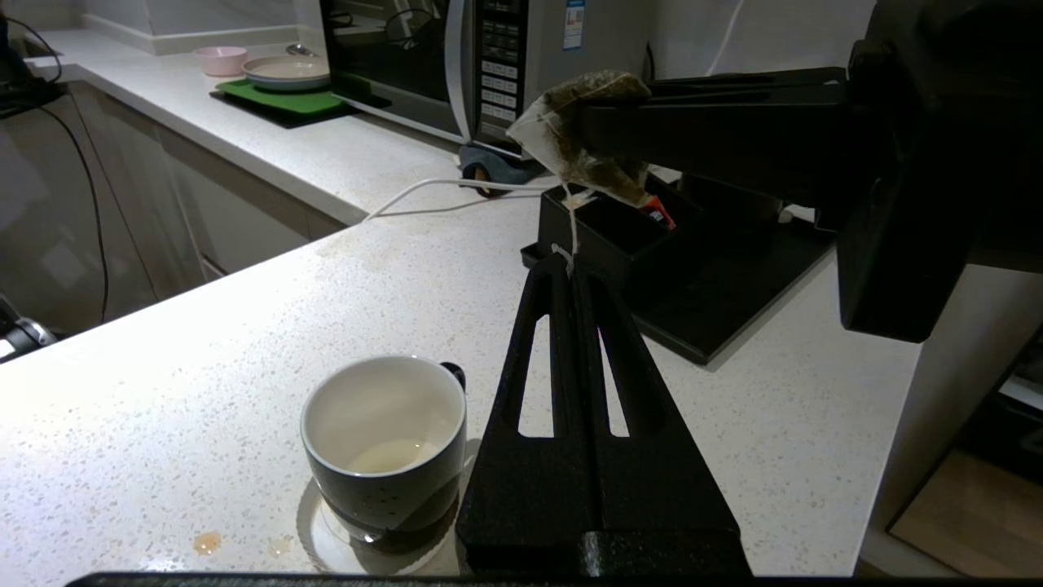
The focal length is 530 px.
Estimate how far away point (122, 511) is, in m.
0.340
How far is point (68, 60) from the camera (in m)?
1.260
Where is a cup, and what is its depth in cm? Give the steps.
Location: (385, 412)
Edges: (383, 356), (383, 549)
Apparent size = 549 - 356 = 193 px
True size ~ 11.4 cm
Distance from the camera = focal length * true size / apparent size = 530 * 11.4 / 193 = 31.3 cm
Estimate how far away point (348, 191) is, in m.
0.743
